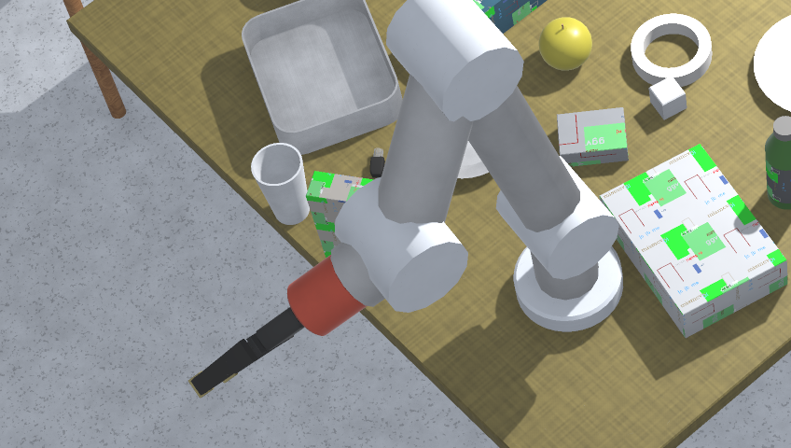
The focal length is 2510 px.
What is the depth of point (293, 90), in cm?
349.9
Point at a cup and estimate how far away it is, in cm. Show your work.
Pixel: (282, 181)
Endpoints: (263, 193), (303, 173)
Apparent size = √((303 − 263)² + (193 − 173)²) = 45 px
Real size ≈ 6.0 cm
Depth = focal length × real size ÷ apparent size = 2510 × 6.0 ÷ 45 = 334.7 cm
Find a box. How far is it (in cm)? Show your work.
Pixel: (592, 136)
Endpoints: (559, 141), (625, 133)
Apparent size = √((625 − 559)² + (141 − 133)²) = 66 px
Real size ≈ 8.8 cm
Depth = focal length × real size ÷ apparent size = 2510 × 8.8 ÷ 66 = 334.7 cm
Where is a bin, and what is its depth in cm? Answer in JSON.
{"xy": [322, 72], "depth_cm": 350.8}
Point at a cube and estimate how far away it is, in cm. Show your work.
Pixel: (668, 97)
Endpoints: (659, 82), (676, 113)
Apparent size = √((676 − 659)² + (113 − 82)²) = 35 px
Real size ≈ 4.6 cm
Depth = focal length × real size ÷ apparent size = 2510 × 4.6 ÷ 35 = 329.9 cm
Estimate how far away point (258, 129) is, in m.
3.474
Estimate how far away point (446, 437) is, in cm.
405.8
